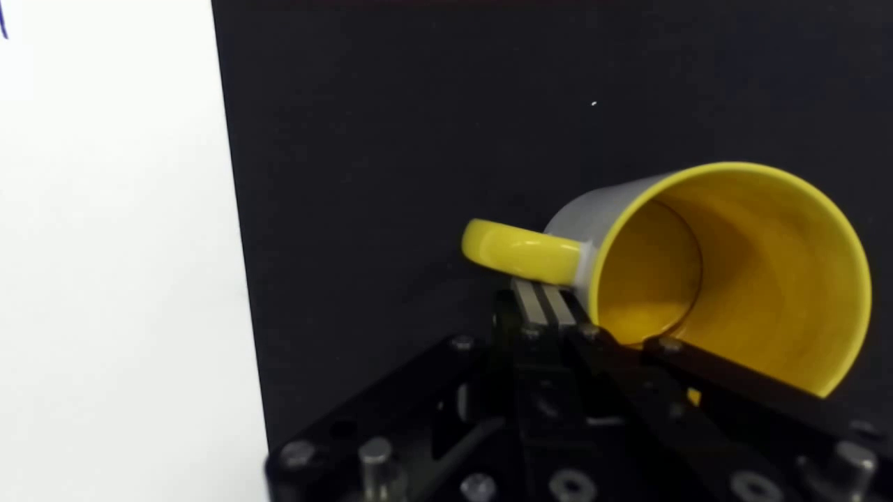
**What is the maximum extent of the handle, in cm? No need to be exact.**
4

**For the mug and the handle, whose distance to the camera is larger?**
mug

